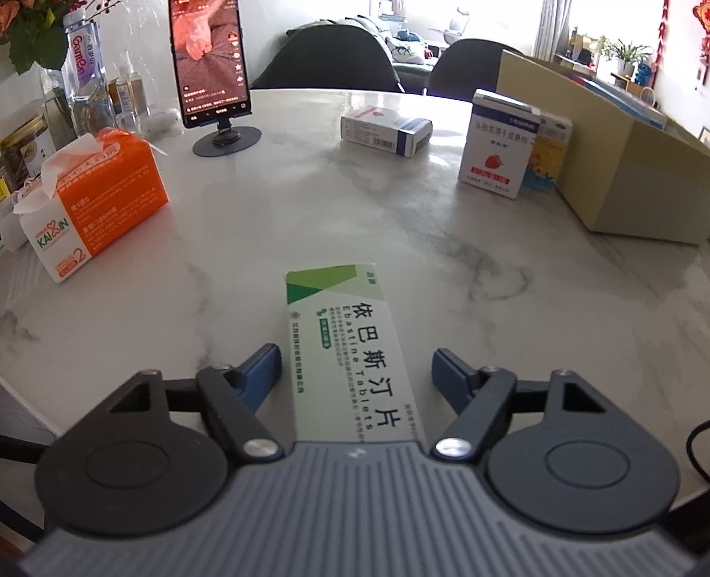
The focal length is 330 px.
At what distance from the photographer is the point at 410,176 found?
289 millimetres

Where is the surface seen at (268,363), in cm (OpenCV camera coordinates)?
(-3.8, 3.7, 13.0)

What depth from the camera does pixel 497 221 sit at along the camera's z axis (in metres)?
0.25

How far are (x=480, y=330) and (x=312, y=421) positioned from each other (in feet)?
0.36

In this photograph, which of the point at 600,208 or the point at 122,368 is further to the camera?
the point at 600,208

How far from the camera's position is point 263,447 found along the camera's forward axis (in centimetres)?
6.1

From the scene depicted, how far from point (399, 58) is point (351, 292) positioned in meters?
2.94

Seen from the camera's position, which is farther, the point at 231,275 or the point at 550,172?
the point at 550,172

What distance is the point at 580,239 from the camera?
0.24 meters

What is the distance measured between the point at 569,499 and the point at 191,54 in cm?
38.0

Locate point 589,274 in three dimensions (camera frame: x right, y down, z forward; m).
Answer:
(0.178, 0.000, 0.209)

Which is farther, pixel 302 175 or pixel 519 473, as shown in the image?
pixel 302 175

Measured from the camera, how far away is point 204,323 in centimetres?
17.3

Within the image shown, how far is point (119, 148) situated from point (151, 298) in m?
0.13

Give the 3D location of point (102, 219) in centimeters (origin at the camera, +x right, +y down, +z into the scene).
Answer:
(-19.8, -4.3, 19.7)

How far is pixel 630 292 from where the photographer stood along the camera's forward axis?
0.646 feet

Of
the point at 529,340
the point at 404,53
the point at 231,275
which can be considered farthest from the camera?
the point at 404,53

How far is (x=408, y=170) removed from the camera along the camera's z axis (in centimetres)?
29.6

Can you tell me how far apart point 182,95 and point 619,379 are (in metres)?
0.42

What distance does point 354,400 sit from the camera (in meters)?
0.12

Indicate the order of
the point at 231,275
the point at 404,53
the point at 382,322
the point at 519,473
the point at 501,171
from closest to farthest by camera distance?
the point at 519,473 < the point at 382,322 < the point at 231,275 < the point at 501,171 < the point at 404,53

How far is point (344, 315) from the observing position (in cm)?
14.0

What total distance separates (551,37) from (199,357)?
198.21 inches
